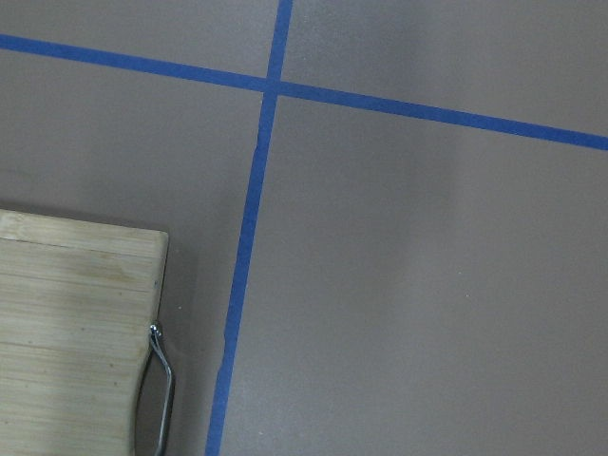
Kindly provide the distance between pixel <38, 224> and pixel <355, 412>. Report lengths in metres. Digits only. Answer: 0.256
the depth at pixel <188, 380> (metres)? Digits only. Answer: 0.312
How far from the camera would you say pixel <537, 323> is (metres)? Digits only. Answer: 0.330
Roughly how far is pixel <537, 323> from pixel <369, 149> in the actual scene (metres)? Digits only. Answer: 0.182
